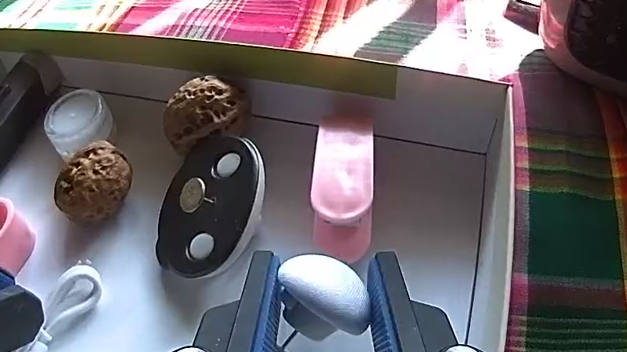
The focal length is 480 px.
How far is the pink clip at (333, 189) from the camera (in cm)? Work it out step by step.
Real size ≈ 1.7 cm
Edges: (311, 189), (373, 189)
Apparent size = 373 - 311 = 62 px
Depth = focal length × real size / apparent size = 480 × 1.7 / 62 = 13.2 cm
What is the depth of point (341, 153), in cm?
14.4
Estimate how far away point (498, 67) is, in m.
0.203
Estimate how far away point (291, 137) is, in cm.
17.9
